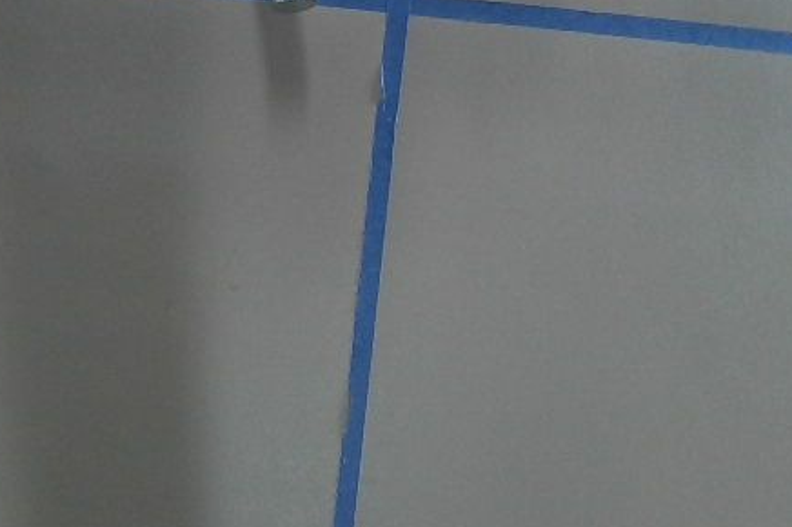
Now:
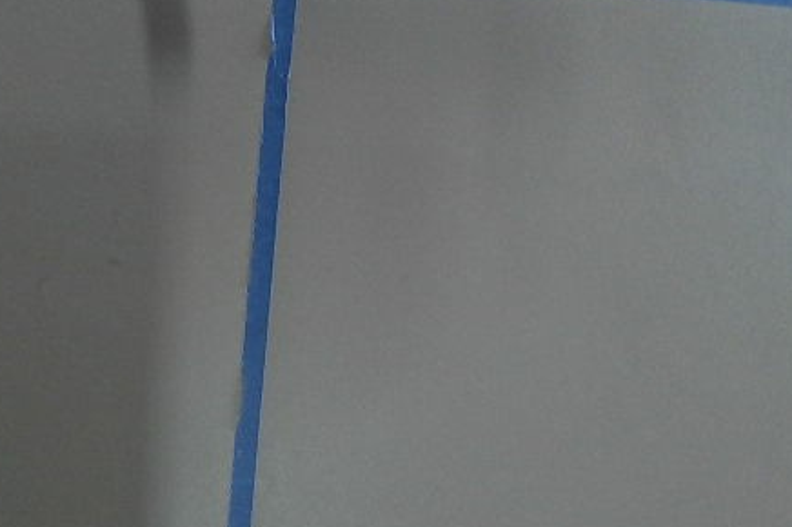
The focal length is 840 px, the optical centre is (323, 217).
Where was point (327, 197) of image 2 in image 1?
[429, 232]
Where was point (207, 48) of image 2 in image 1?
[322, 94]
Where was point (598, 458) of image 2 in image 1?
[668, 471]
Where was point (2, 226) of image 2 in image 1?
[134, 254]
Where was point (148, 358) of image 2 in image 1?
[263, 376]
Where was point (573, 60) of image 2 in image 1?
[658, 109]
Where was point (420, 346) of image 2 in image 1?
[510, 368]
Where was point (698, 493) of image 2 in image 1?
[758, 503]
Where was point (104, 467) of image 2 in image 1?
[223, 472]
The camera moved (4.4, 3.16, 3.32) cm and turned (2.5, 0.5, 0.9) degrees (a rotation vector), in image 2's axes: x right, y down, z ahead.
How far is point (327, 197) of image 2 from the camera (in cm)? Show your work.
Match in image 1: (429, 232)
Lens distortion: small
Corrected for the turn = (429, 232) rotated by (-2.5, -0.5, -0.9) degrees = (422, 267)
Shift in x = 422 - 327 = 95 px
Pixels from centre = 422 - 323 = 99 px
Depth = (focal length * move right - pixels from centre * move ahead) / shift = (840 * 4.4 - 99 * 3.32) / 95 = (3696 - 328.68) / 95 = 3367.32 / 95 = 35.4 cm
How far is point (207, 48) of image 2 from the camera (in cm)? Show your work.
Match in image 1: (322, 94)
Lens distortion: small
Corrected for the turn = (322, 94) rotated by (-2.5, -0.5, -0.9) degrees = (313, 131)
Shift in x = 313 - 207 = 106 px
Pixels from centre = 313 - 323 = -10 px
Depth = (focal length * move right - pixels from centre * move ahead) / shift = (840 * 4.4 - (-10) * 3.32) / 106 = (3696 - (-33.2)) / 106 = 3729.2 / 106 = 35.2 cm
